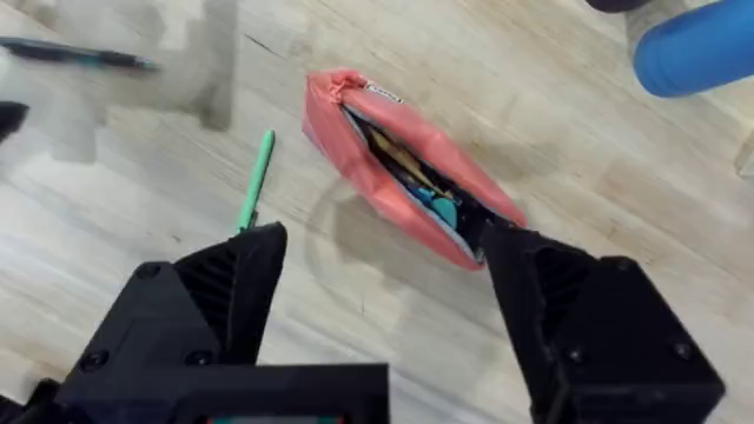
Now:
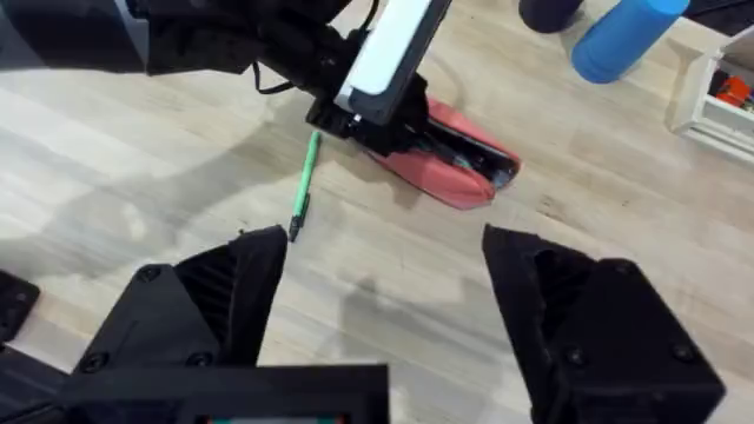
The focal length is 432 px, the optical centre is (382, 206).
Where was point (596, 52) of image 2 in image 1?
[668, 63]
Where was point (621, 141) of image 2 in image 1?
[669, 182]
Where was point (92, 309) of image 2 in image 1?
[1, 320]
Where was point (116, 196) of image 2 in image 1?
[17, 190]
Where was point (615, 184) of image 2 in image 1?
[645, 236]
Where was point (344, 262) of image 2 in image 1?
[295, 297]
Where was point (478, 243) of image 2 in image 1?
[459, 291]
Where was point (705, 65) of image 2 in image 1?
out of view
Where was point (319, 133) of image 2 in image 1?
[274, 132]
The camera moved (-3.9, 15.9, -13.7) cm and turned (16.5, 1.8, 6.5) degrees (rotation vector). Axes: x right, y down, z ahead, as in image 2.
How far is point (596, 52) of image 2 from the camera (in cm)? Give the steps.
Same point in image 1: (668, 63)
Lens distortion: small
With the camera's turn undone = (668, 63) rotated by (-16.5, -1.8, -6.5) degrees = (623, 166)
Parallax in y = 166 − 52 = 114 px
Pixels from centre = 166 − 206 = -40 px
Depth = (focal length × move down − pixels from centre × move ahead) ÷ parallax = (432 × 15.9 − (-40) × (-13.7)) ÷ 114 = (6868.8 − 548) ÷ 114 = 6320.8 ÷ 114 = 55.4 cm
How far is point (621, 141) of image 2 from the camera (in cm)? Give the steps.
Same point in image 1: (669, 182)
Lens distortion: small
With the camera's turn undone = (669, 182) rotated by (-16.5, -1.8, -6.5) degrees = (656, 275)
Parallax in y = 275 − 141 = 134 px
Pixels from centre = 275 − 206 = 69 px
Depth = (focal length × move down − pixels from centre × move ahead) ÷ parallax = (432 × 15.9 − 69 × (-13.7)) ÷ 134 = (6868.8 − (-945.3)) ÷ 134 = 7814.1 ÷ 134 = 58.3 cm
